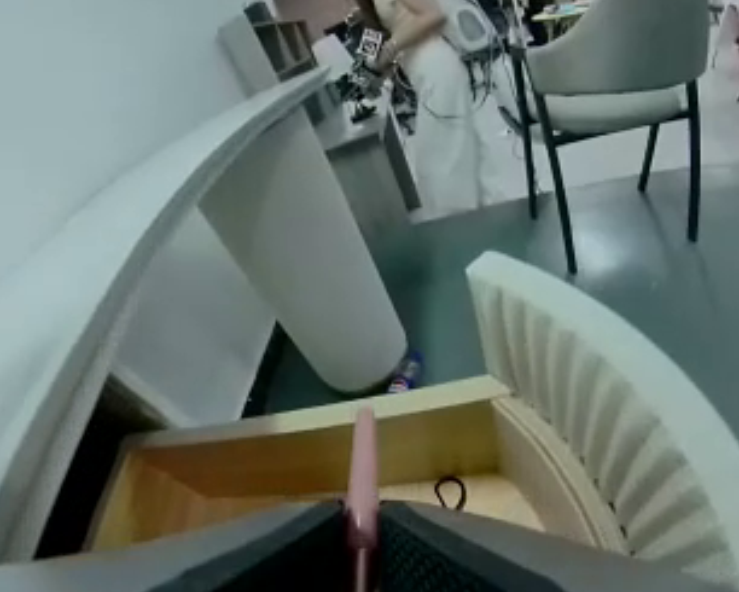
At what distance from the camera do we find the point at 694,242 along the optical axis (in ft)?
3.042

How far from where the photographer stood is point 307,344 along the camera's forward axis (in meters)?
0.870

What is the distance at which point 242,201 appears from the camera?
609 millimetres

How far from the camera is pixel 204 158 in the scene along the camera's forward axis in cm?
27.7

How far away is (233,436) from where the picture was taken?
20.1 cm

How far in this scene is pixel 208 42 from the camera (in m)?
1.183

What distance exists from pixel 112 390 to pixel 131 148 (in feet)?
2.826

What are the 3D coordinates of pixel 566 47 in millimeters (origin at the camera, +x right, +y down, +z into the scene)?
(424, -545, 663)

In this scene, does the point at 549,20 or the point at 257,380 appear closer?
the point at 257,380

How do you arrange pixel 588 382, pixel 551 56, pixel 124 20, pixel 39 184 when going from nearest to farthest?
pixel 588 382, pixel 39 184, pixel 551 56, pixel 124 20

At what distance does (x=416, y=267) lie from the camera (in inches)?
53.63

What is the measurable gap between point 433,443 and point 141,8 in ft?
4.601

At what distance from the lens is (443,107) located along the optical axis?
4.380ft

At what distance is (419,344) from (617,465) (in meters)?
0.969

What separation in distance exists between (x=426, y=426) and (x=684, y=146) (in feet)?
7.002

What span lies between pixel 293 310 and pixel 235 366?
362 millimetres

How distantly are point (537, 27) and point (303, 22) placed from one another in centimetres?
325.2

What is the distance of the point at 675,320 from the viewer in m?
0.787

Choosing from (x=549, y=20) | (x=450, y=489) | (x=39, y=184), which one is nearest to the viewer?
(x=450, y=489)

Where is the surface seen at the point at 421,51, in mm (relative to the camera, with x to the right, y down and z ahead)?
(192, -907, 1226)

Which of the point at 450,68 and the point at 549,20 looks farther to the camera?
the point at 549,20

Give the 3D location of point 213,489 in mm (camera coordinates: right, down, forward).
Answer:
(-123, 151, 253)

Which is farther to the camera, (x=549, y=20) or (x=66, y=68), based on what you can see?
(x=549, y=20)
